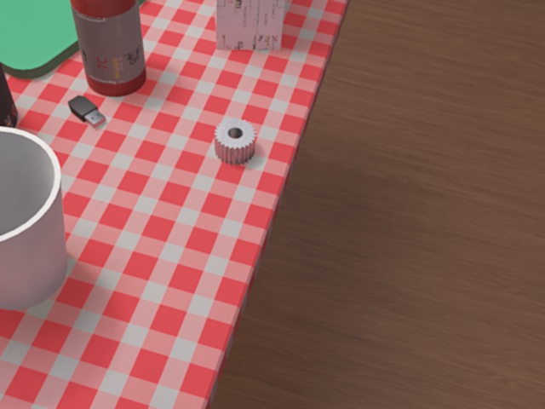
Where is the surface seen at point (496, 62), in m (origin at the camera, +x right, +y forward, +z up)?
(0.527, 1.551, 0.334)

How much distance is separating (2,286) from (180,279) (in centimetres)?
11.3

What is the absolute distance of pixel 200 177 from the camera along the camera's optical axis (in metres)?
0.502

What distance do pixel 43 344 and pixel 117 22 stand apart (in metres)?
0.238

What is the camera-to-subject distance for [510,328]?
3.721ft

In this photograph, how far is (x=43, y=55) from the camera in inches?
22.14

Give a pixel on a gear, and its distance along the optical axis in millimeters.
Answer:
(234, 141), 499 millimeters

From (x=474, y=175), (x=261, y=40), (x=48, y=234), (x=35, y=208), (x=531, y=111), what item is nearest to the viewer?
(x=48, y=234)

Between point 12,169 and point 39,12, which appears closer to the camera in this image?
point 12,169

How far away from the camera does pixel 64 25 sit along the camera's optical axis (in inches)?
23.11

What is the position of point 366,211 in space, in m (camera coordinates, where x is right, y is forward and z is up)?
(0.181, 1.262, -0.014)

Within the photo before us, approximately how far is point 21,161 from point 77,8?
139 millimetres

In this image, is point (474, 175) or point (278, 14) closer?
point (278, 14)

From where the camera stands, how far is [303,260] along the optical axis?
118.7cm

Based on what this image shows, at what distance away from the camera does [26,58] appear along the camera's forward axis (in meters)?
0.559

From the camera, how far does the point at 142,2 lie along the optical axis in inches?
24.32

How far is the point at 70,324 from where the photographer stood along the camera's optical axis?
423 millimetres

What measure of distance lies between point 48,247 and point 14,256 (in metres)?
0.025
